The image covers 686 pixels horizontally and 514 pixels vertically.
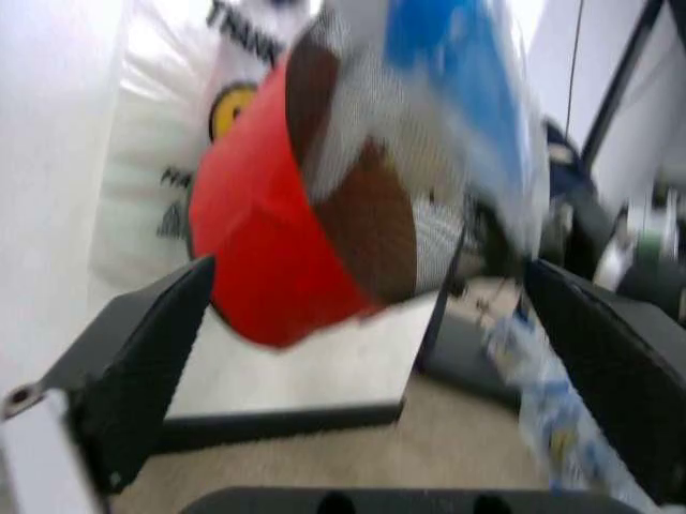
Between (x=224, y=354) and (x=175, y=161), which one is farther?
(x=224, y=354)

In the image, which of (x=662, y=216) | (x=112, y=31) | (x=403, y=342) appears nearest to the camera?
(x=662, y=216)

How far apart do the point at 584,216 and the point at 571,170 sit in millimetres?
1004

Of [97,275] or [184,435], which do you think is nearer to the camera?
[97,275]

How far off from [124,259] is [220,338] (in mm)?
169

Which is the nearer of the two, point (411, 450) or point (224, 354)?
point (224, 354)

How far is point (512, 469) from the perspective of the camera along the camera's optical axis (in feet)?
2.981

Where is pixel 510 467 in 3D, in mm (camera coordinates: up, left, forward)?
(-406, -444, 918)

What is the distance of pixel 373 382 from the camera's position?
2.540ft

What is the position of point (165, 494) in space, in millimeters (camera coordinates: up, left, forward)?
(-254, 259, 505)

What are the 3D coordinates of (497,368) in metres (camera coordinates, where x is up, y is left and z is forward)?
(-0.279, -0.541, 1.214)

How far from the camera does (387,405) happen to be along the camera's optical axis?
2.716ft

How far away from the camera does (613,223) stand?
23.8cm

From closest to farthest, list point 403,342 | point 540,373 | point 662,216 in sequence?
1. point 662,216
2. point 403,342
3. point 540,373

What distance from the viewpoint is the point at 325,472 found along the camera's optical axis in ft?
2.163

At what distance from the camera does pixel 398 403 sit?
849mm

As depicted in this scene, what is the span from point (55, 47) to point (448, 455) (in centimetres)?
90.6

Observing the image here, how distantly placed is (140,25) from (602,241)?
43.7 cm

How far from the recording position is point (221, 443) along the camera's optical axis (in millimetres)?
598

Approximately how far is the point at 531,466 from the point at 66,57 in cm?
115.7

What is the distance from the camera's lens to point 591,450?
0.963m

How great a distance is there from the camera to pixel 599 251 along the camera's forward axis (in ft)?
0.764

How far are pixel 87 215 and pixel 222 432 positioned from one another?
336 mm
